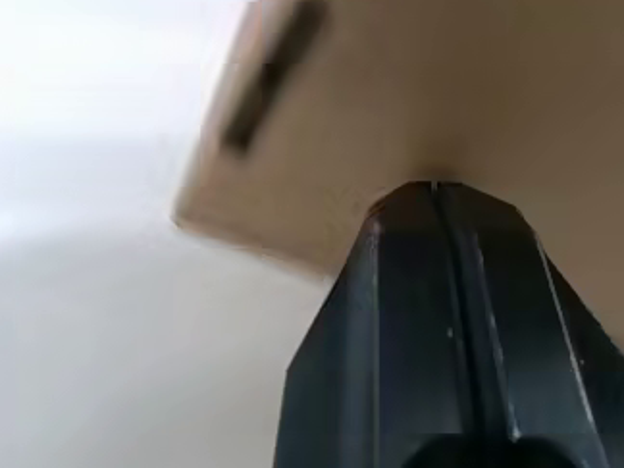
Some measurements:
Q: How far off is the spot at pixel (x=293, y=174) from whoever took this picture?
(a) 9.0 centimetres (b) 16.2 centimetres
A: (a)
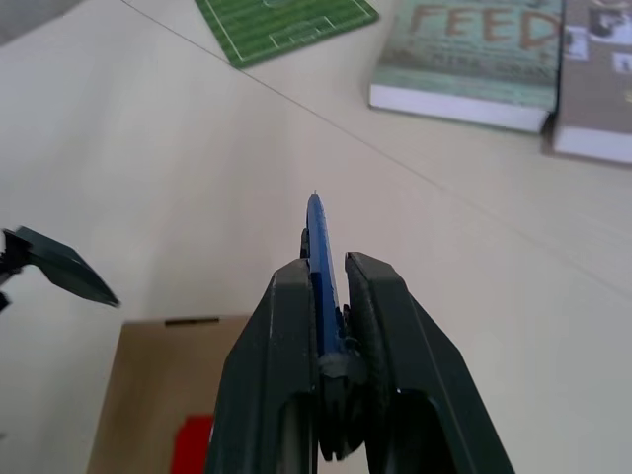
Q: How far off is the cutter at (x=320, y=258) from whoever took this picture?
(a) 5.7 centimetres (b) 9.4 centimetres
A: (b)
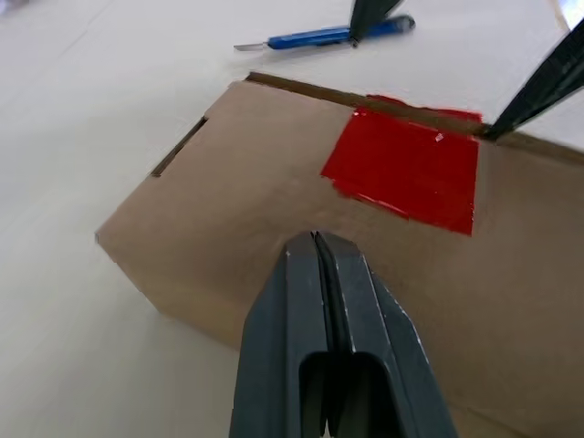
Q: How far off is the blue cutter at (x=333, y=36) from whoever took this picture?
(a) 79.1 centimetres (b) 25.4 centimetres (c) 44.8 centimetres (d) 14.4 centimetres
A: (b)
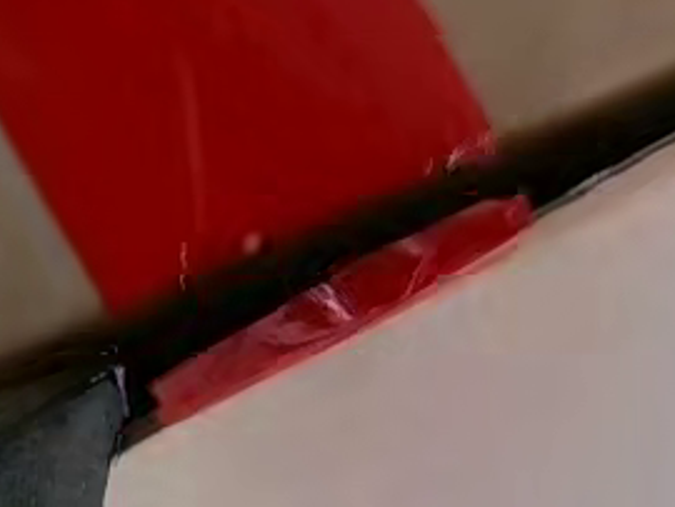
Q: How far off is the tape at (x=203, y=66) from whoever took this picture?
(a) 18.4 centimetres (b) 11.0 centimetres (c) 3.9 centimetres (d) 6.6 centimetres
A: (b)
